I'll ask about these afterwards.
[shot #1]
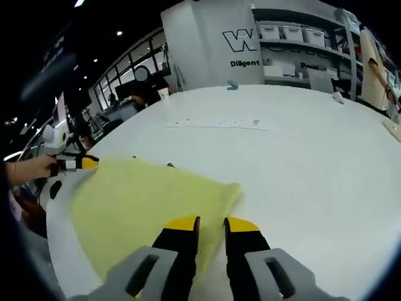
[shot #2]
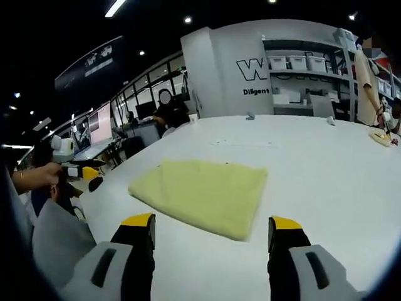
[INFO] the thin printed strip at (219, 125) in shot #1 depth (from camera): 32.6 cm.
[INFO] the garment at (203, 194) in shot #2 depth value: 31.5 cm.
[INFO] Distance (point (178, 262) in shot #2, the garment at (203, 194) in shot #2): 17.5 cm.
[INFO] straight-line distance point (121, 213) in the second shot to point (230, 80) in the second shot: 283.6 cm.
